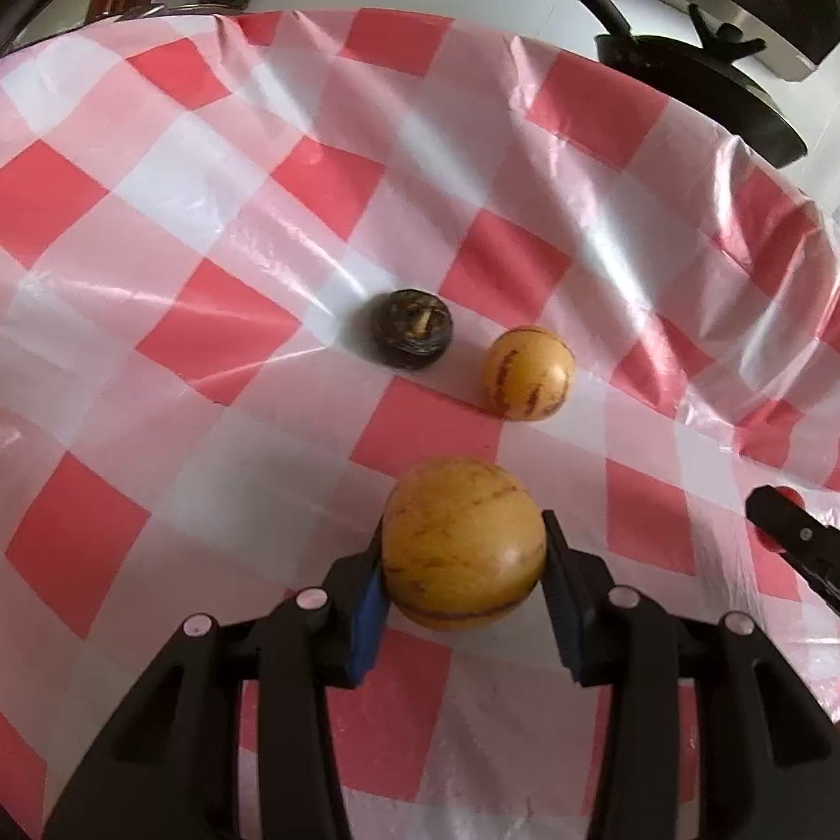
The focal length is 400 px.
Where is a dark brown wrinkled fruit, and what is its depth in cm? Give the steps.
Position in the image: (412, 325)
Edge pixels: (371, 329), (452, 329)
Span in the image = 452 - 371 = 81 px
True span: about 3.8 cm
Distance from the camera = focal length * true span / span in the image = 400 * 3.8 / 81 = 18.8 cm
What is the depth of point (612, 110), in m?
0.135
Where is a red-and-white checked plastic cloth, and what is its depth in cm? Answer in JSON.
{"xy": [182, 202], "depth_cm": 11.1}
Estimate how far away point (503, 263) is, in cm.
20.0
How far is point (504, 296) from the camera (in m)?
0.210
